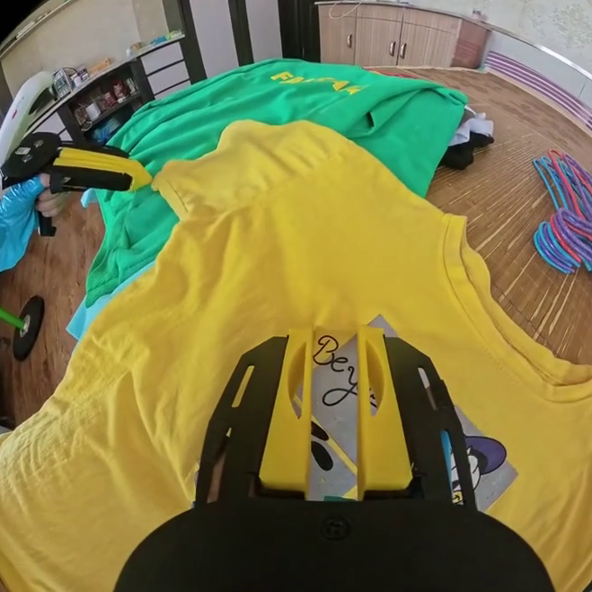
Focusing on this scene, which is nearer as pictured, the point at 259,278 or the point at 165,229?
the point at 259,278

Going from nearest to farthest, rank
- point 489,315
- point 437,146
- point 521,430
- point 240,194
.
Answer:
1. point 521,430
2. point 489,315
3. point 240,194
4. point 437,146

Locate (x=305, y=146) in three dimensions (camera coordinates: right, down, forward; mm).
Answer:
(6, -158, 246)

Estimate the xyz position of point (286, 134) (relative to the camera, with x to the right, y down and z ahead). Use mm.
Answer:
(-16, -181, 255)

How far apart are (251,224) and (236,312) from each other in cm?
7.8

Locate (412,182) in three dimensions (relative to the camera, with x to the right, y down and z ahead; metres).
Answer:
(0.132, -0.138, 0.264)

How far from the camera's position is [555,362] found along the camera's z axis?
150 millimetres

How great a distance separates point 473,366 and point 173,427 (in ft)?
0.794

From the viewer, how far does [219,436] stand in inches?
2.65

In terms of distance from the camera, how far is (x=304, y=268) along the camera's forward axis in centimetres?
20.0

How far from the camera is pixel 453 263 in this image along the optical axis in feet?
0.670

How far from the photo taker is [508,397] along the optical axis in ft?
0.468

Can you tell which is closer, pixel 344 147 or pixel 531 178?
pixel 344 147

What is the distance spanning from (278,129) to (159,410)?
303 millimetres

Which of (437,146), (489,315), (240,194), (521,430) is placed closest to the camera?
(521,430)

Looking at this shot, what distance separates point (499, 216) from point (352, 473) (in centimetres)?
34.5

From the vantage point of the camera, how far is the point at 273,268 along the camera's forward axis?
0.656 ft

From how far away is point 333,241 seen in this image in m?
0.212

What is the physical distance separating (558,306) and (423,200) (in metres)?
0.201

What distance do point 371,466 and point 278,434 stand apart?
28 mm

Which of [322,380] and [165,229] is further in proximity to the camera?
[165,229]

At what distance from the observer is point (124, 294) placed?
0.194 m

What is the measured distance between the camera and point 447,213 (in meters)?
0.258
